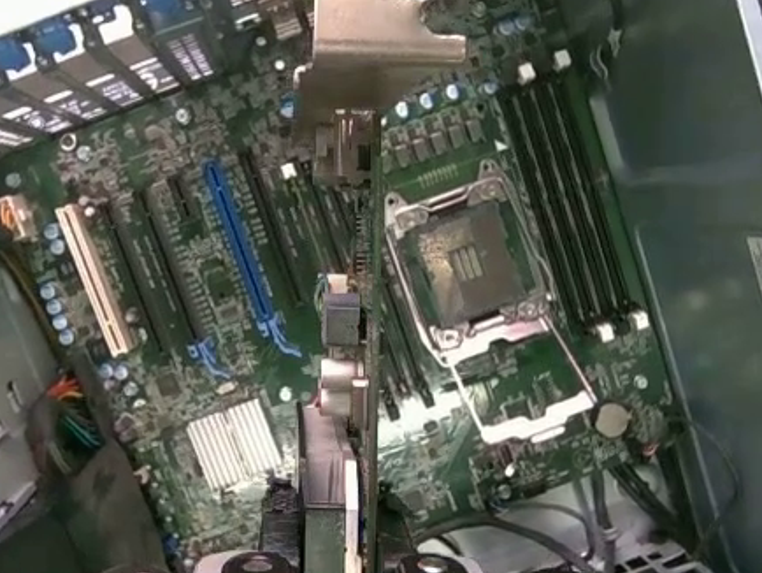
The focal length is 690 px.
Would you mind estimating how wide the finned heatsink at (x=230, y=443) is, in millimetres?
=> Looks like 44 mm.
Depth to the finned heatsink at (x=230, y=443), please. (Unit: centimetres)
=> Roughly 39.2 cm from the viewpoint.
